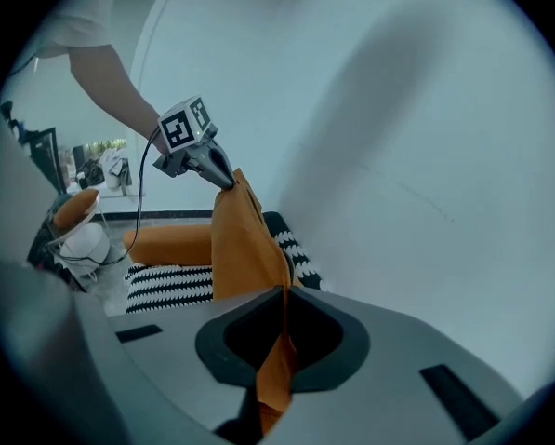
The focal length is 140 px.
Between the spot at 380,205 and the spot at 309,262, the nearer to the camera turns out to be the spot at 380,205.
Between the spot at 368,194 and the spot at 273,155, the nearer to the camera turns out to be the spot at 368,194.
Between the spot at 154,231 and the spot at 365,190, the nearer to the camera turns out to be the spot at 365,190.
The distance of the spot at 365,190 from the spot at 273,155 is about 49.2 centimeters.
